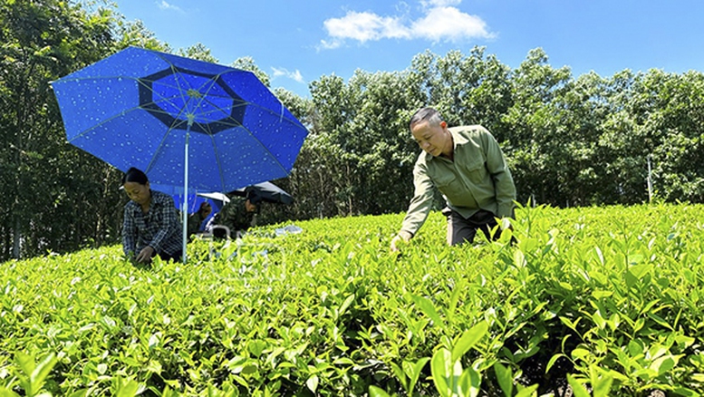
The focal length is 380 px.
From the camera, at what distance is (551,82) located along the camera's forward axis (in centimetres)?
2144

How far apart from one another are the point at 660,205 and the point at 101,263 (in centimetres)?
771

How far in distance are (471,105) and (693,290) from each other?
67.6 ft

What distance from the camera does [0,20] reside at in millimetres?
10312

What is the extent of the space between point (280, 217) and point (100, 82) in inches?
831

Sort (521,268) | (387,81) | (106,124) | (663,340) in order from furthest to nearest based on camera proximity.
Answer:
(387,81), (106,124), (521,268), (663,340)

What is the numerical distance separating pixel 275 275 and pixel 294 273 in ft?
0.28

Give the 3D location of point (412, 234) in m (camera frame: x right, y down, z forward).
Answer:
(0.42, 0.25, 2.68)

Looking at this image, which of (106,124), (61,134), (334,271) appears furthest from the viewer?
(61,134)

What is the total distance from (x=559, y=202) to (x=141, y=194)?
82.3 ft

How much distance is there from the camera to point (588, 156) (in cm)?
1872

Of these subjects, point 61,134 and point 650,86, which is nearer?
point 61,134

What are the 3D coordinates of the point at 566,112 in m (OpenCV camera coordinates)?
(11.31, -4.51, 20.22)

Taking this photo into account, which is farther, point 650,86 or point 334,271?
point 650,86

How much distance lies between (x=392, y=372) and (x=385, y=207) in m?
22.9

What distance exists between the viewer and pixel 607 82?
23.7m

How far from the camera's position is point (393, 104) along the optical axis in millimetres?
22000

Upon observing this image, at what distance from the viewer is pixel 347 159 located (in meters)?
21.3

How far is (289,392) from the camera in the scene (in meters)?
1.19

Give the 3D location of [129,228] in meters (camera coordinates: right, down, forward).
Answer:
(-2.11, 0.29, 3.64)

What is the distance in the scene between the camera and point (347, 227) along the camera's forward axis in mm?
7449

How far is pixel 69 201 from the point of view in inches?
590

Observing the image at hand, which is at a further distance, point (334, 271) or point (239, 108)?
point (239, 108)
